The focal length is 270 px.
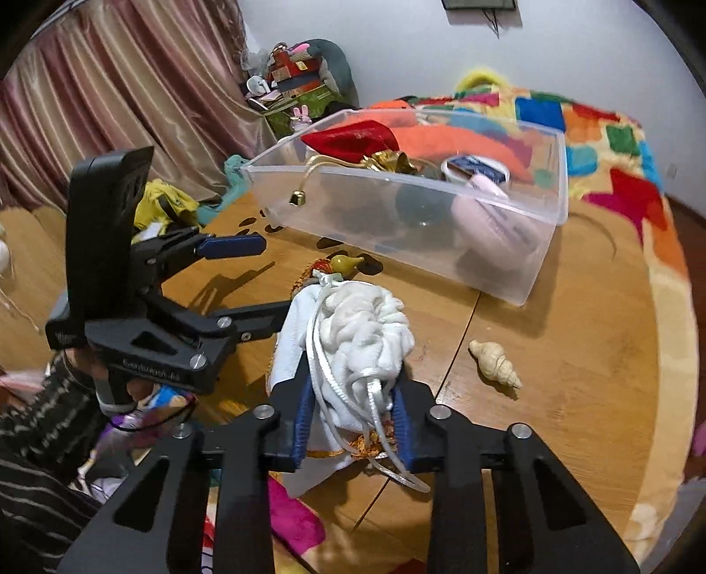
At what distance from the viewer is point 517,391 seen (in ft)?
0.401

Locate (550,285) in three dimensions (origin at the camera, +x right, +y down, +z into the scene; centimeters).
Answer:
(14.5, -0.5, 15.6)

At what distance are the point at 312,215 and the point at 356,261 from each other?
0.198ft

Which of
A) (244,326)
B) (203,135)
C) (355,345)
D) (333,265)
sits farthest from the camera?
(203,135)

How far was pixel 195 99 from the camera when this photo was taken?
4.244 feet

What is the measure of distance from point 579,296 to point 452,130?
0.196 m

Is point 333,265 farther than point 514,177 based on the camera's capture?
No

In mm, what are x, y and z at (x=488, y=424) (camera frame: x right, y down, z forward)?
(74, 68, 117)

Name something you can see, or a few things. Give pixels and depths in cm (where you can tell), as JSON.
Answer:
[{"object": "wooden table", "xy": [552, 309], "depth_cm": 14.5}, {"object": "patchwork blanket", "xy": [618, 146]}, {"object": "white drawstring pouch", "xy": [366, 327], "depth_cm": 10.1}, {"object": "seashell", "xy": [494, 364], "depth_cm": 12.5}]

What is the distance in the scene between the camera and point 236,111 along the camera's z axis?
1.489 meters

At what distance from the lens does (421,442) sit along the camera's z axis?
0.068m

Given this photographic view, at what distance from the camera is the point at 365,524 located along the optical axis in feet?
0.325

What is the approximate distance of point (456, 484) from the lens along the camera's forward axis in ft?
0.159

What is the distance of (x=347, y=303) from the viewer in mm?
112

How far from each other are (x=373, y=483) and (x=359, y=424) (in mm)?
51

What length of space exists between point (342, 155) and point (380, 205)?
2.46 inches

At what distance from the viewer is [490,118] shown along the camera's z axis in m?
0.189

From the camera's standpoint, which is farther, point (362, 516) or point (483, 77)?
point (483, 77)
